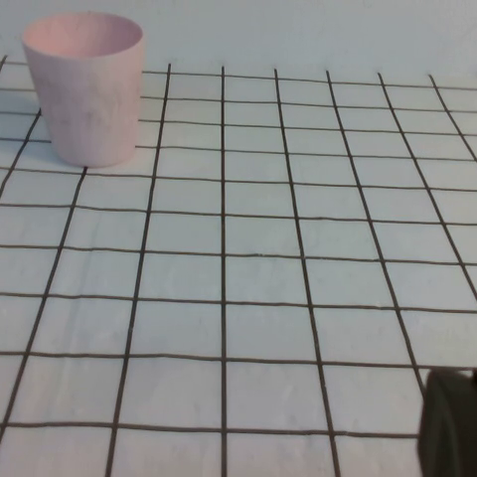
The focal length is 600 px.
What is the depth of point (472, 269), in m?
0.331
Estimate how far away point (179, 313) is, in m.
0.296
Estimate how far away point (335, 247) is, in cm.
33.7
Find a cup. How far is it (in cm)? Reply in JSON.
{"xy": [70, 75], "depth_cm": 33.6}
